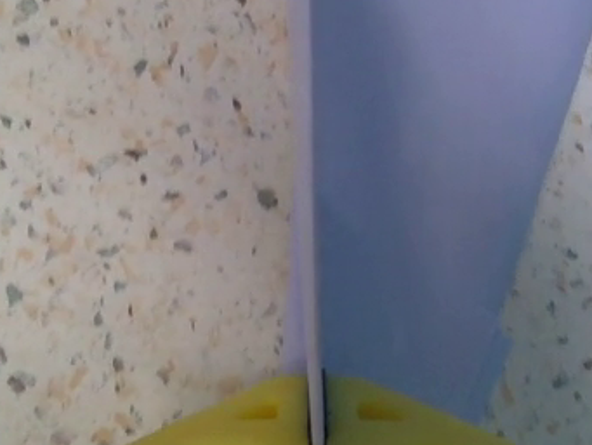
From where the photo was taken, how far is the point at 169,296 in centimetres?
10.8

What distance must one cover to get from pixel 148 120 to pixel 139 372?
40 millimetres

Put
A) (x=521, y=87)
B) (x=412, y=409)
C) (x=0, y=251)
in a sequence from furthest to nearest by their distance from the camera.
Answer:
(x=521, y=87)
(x=0, y=251)
(x=412, y=409)

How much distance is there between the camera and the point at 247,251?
11.3cm

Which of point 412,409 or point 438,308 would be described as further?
point 438,308

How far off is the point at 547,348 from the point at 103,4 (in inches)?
3.91

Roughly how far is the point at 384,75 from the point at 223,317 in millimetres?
50

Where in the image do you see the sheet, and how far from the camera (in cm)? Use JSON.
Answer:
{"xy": [447, 51], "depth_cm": 12.5}

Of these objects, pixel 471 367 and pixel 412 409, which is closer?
pixel 412 409

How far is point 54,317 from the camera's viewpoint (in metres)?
0.103

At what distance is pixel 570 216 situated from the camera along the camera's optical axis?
0.131 m

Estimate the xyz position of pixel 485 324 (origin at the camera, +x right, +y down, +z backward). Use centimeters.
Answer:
(3.3, 1.8, -12.0)

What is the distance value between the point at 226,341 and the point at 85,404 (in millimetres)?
22

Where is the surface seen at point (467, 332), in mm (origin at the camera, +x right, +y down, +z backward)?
(29, 19, -118)

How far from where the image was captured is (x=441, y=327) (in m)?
0.116

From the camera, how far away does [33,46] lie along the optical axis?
11.0 cm

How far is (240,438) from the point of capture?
0.074 metres

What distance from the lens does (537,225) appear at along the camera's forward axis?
0.423 ft
